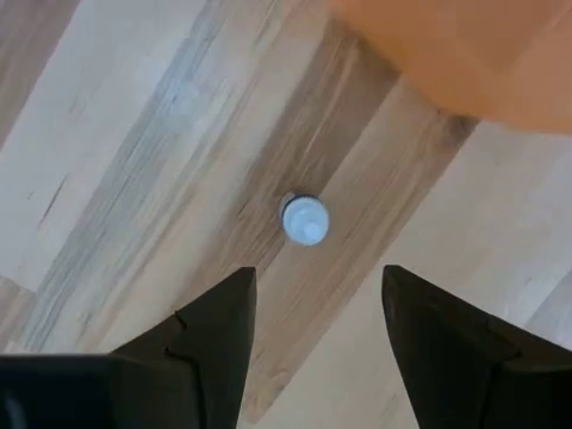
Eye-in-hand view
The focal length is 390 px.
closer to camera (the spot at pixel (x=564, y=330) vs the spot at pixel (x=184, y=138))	the spot at pixel (x=184, y=138)
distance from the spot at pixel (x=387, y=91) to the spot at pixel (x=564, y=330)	16.5 cm
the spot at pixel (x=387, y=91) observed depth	17.8 cm
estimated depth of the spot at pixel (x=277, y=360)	20.4 cm
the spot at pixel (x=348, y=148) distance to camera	18.3 cm
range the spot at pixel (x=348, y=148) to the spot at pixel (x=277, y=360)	11.6 cm
